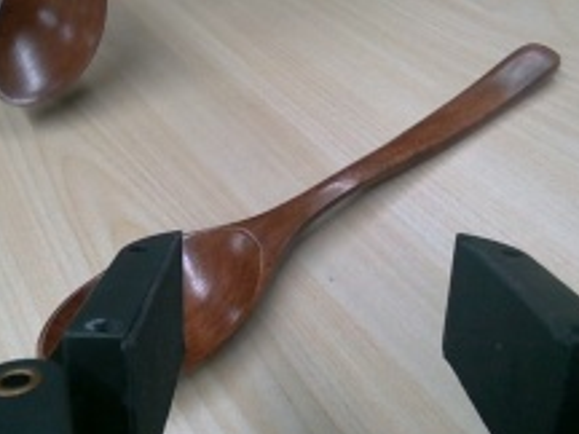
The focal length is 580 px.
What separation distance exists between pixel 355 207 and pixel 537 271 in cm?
9.7

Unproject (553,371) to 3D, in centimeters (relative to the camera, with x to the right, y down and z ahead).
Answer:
(3.3, 1.9, 7.3)

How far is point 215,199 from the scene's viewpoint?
19.4 cm

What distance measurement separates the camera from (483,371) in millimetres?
91

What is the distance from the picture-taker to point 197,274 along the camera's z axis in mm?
165

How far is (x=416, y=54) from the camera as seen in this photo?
0.219 metres

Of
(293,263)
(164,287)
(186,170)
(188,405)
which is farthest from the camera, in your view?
(186,170)

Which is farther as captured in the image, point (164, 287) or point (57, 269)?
point (57, 269)

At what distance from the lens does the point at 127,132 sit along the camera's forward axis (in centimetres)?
22.0

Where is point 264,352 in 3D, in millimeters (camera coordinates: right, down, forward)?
(-7, 37, 159)

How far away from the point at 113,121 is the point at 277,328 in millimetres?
113

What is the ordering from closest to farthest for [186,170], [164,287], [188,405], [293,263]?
1. [164,287]
2. [188,405]
3. [293,263]
4. [186,170]

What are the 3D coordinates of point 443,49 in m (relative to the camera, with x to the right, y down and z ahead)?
(0.056, -0.061, 0.218)

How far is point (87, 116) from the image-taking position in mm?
229

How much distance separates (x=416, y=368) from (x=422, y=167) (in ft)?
0.219

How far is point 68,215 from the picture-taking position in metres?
0.200

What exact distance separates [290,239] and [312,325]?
0.026 metres

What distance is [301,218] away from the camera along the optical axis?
17.1cm

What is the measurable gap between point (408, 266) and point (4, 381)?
12.3 centimetres

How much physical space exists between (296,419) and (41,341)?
0.252 feet

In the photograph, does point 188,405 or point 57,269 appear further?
point 57,269

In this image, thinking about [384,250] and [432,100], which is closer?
[384,250]

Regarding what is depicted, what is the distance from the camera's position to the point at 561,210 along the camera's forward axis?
17.1 centimetres
